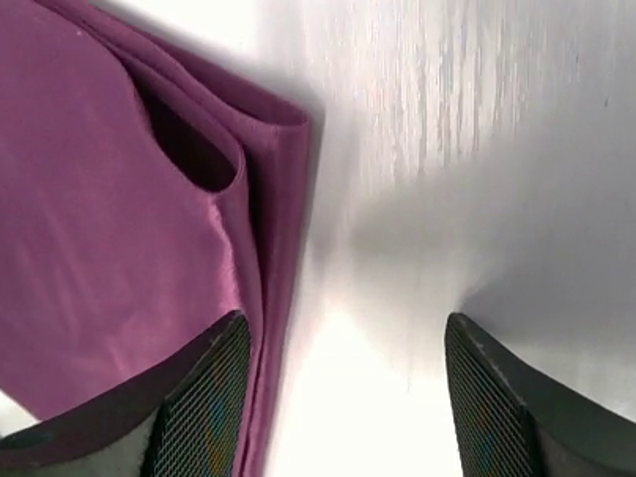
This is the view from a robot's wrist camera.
In this image, the depth of point [553, 424] is roughly eighty millimetres.
The range from the camera to point [611, 167] is one hundred nine millimetres.
From the lens, point [624, 304] is about one hundred eighteen millimetres away.
Along the camera's viewing axis, point [513, 43] is one hundred eleven millimetres out.
The estimated distance from point [513, 43] to point [425, 36] is eighteen millimetres.
distance from point [624, 304] to point [611, 167] is roughly twenty-eight millimetres
The estimated depth of point [394, 35] from the camera is one hundred twenty-six millimetres.
The distance of point [394, 35] from point [235, 307] is about ninety-six millimetres.
